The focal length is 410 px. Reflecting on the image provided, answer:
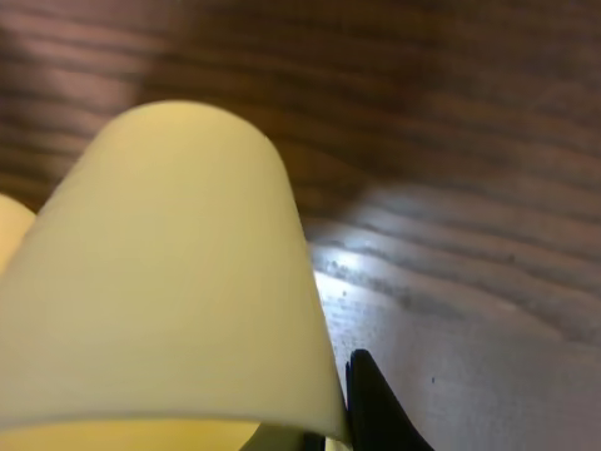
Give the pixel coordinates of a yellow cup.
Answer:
(164, 276)

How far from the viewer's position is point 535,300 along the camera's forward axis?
5.51 inches

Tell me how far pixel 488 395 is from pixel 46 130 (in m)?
0.195

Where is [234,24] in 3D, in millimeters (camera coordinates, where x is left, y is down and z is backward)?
(19, -60, -123)

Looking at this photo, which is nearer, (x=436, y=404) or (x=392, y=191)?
(x=392, y=191)

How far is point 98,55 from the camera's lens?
13.4 cm

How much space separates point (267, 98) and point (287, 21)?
0.023 m

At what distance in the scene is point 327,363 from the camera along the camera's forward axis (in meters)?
0.085

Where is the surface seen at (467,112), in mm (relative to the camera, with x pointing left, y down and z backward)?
(-51, -34, -120)

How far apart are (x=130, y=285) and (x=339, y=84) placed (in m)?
0.084

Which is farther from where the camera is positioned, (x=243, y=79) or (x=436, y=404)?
(x=436, y=404)

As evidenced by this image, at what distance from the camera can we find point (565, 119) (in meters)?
0.116

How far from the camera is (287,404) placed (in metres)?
0.067

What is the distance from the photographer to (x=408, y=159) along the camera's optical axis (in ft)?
0.423

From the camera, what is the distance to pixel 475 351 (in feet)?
0.501

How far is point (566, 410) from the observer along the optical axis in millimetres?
156

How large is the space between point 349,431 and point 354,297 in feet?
0.304

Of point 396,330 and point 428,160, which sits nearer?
point 428,160
